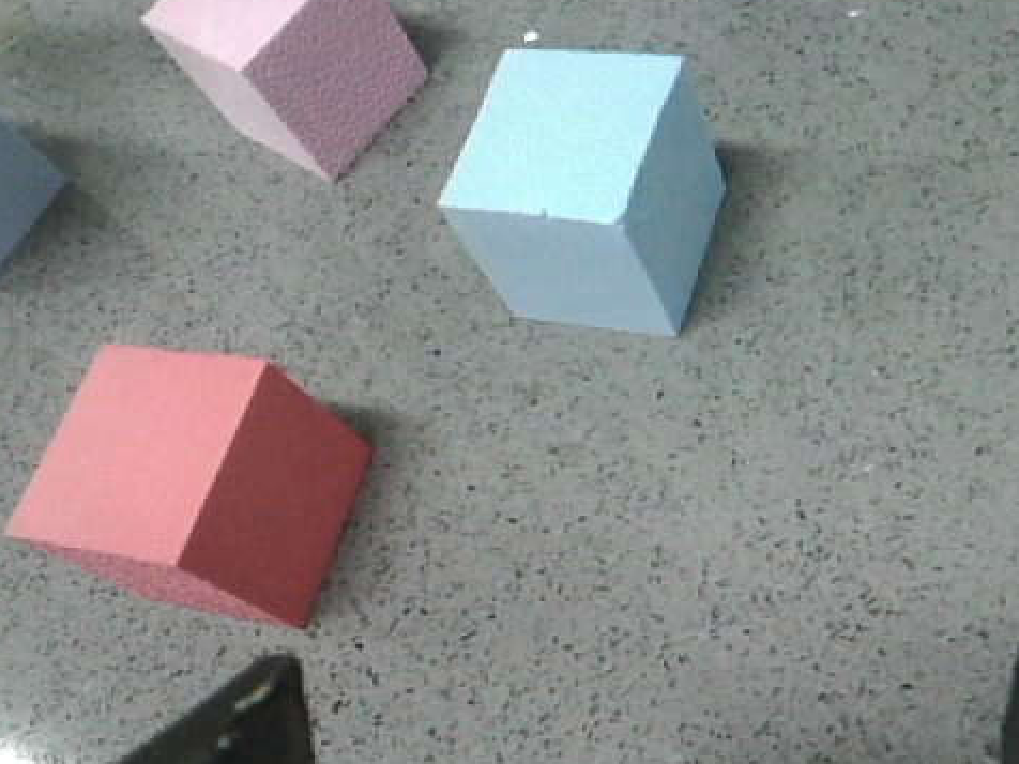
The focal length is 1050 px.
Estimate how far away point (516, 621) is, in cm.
30.5
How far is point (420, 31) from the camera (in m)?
0.43
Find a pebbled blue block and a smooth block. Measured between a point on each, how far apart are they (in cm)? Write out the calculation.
Pebbled blue block: at (18, 185), depth ~ 43.1 cm
Smooth block: at (585, 187), depth ~ 28.9 cm
Difference across the image ~ 24.2 cm
Depth difference = 43.1 - 28.9 = 14.2 cm
Straight-line distance = sqrt(difference across the image**2 + depth difference**2) = sqrt(24.2**2 + 14.2**2) = 28.1 cm
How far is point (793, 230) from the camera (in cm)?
34.1
